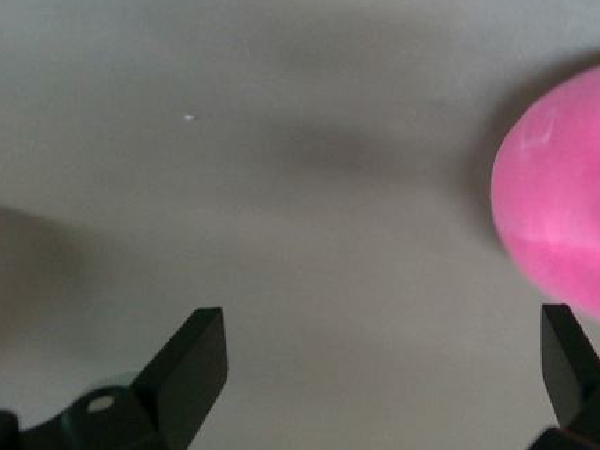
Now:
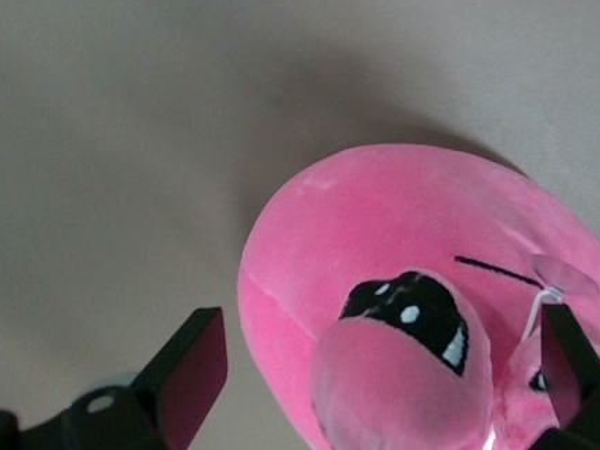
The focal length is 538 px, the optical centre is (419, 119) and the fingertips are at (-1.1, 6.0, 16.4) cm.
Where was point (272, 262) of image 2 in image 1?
[542, 215]
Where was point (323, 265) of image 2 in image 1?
[590, 193]
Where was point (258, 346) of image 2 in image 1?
[562, 285]
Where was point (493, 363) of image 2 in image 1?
out of view
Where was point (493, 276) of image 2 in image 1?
out of view
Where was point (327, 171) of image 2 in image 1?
[534, 128]
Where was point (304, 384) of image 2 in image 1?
out of view
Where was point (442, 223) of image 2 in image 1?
out of view
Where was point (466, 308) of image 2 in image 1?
out of view
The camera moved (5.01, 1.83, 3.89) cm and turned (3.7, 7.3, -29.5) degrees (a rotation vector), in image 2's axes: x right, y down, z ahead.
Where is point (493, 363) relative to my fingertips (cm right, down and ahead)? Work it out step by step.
Same point in image 1: out of view, so can't triangulate
Depth by eye ≈ 17.5 cm
Right of the camera = (x − centre x) × depth / focal length = (493 − 419) × 17.5 / 538 = 2.4 cm
Down from the camera = (y − centre y) × depth / focal length = (363 − 119) × 17.5 / 538 = 7.9 cm
From the fingertips = (right, down, depth) − fingertips = (2.4, 7.9, 17.5) − (-1.1, 6.0, 16.4) = (3.5, 1.9, 1.1) cm
Would the fingertips close on that exact spot? no
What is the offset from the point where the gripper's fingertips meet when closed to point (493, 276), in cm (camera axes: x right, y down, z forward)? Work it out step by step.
Same point in image 1: out of view, so can't triangulate
Depth by eye ≈ 20.8 cm
Right of the camera = (x − centre x) × depth / focal length = (493 − 419) × 20.8 / 538 = 2.9 cm
Down from the camera = (y − centre y) × depth / focal length = (276 − 119) × 20.8 / 538 = 6.1 cm
From the fingertips = (right, down, depth) − fingertips = (2.9, 6.1, 20.8) − (-1.1, 6.0, 16.4) = (4.0, 0.1, 4.4) cm
Would the fingertips close on that exact spot? no
